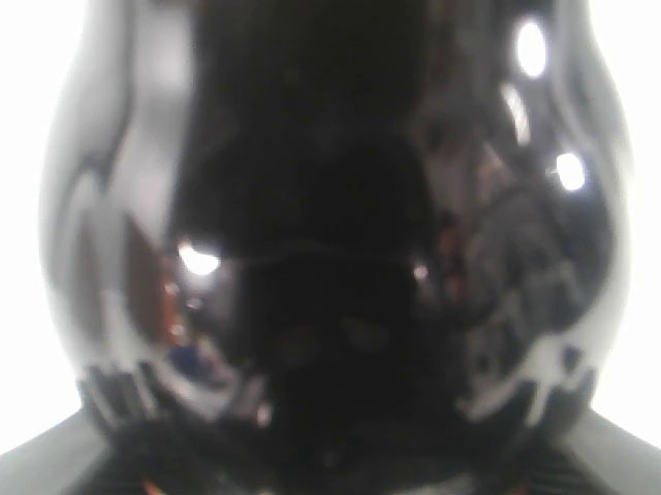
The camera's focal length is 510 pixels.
> So how far away from us is the spot at [635, 400] in this picture? Tell me briefly.
Looks like 21.6 centimetres.
> So how far away from us is the spot at [42, 339] in this picture? Tell me briefly.
Looks like 25.7 centimetres.
> So how far away from us is the spot at [18, 369] in this picture? Tell me briefly.
Looks like 24.5 centimetres.
> So how far away from us is the spot at [619, 376] in this picture? Tell me briefly.
Looks like 22.6 centimetres.
